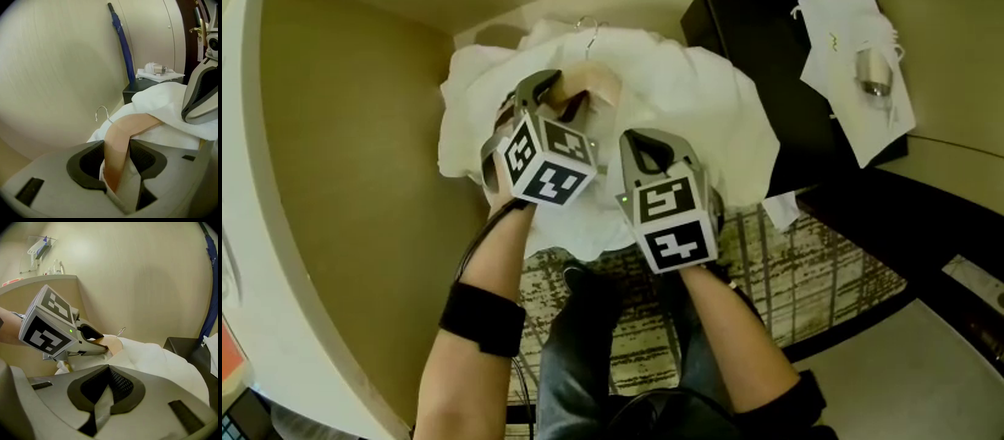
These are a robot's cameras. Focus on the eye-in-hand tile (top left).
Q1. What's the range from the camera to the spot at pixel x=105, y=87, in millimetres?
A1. 384 mm

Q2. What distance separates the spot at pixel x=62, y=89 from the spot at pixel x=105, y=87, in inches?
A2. 9.3 in

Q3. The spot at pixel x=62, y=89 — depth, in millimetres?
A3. 218 mm

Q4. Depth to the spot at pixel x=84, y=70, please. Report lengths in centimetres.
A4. 26.7 cm

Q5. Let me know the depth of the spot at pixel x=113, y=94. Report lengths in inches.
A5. 17.8 in

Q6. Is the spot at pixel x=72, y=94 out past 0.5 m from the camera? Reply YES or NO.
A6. NO

